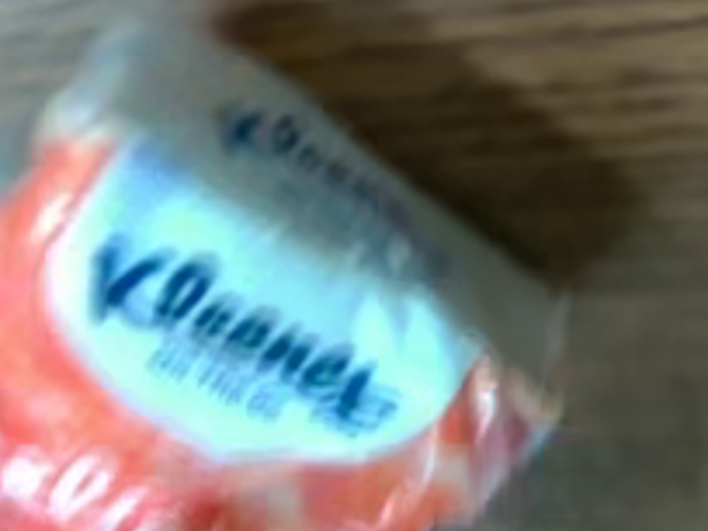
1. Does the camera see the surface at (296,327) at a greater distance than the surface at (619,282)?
No
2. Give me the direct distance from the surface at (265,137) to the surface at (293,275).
About 0.013 m
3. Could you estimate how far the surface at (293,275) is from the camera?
About 0.098 m
